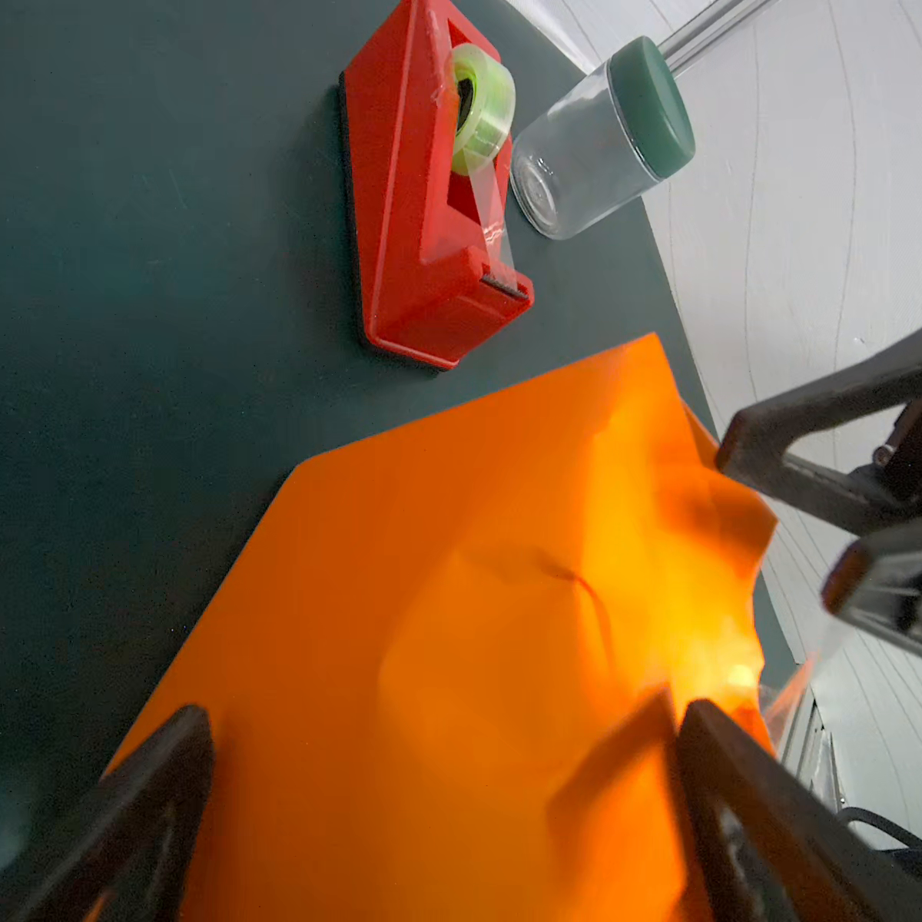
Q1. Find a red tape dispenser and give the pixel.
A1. <430, 239>

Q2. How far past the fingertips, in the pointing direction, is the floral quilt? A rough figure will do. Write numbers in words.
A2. Not found

